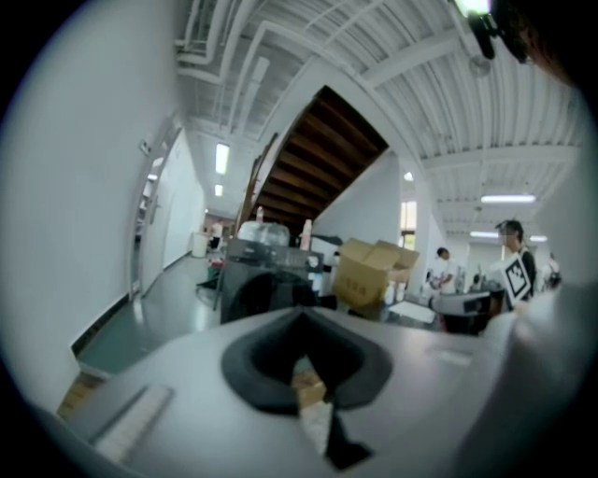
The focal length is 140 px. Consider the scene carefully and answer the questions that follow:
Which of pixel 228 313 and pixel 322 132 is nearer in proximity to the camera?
pixel 228 313

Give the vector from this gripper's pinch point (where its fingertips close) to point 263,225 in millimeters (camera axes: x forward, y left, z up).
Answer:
(1498, 450, 220)

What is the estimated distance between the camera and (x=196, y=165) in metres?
2.386

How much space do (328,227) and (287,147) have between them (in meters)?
1.540

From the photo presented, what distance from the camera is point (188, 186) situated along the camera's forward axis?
2300 millimetres

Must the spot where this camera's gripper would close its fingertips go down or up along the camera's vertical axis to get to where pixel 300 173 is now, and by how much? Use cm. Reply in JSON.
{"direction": "up", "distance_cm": 103.9}

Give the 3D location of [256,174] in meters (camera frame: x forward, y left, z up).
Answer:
(2.204, 0.751, 1.115)

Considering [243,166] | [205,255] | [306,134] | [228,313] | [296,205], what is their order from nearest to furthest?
1. [228,313]
2. [306,134]
3. [296,205]
4. [243,166]
5. [205,255]

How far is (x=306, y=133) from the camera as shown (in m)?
1.490

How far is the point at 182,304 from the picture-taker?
49.14 inches

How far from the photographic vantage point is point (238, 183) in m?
3.740

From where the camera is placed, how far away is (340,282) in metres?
1.351

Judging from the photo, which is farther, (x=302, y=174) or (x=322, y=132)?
(x=302, y=174)

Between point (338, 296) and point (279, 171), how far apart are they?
176.6 cm

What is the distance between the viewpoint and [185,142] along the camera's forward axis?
1.452 metres

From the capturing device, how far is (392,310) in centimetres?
80.2

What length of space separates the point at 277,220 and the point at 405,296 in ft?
7.625

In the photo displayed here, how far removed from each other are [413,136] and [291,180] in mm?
1897

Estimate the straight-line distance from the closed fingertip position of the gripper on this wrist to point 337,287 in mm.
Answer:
1394

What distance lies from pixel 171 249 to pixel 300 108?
305.0 centimetres

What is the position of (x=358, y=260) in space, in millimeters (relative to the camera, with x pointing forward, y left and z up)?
(1205, -516, -183)

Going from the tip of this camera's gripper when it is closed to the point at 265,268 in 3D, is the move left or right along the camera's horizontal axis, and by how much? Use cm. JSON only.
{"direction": "left", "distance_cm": 19.4}

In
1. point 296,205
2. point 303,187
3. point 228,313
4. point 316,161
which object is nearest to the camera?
point 228,313

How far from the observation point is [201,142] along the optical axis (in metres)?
2.092

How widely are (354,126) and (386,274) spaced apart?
1.713 m

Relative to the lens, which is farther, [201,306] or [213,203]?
[213,203]

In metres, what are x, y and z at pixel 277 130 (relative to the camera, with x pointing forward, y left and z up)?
(1.621, 0.323, 1.494)
